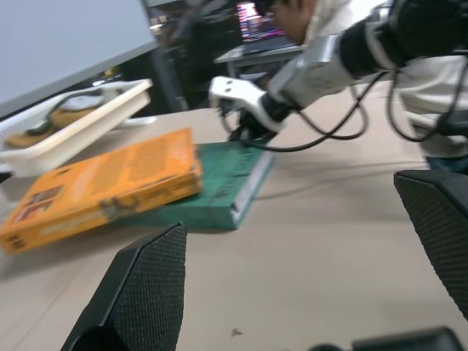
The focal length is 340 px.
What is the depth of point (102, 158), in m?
0.446
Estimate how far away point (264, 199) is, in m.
0.372
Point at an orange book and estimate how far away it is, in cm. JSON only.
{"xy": [82, 196], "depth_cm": 36.7}
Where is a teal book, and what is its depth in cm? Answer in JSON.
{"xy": [235, 167], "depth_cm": 40.6}
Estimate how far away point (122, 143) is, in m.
0.657
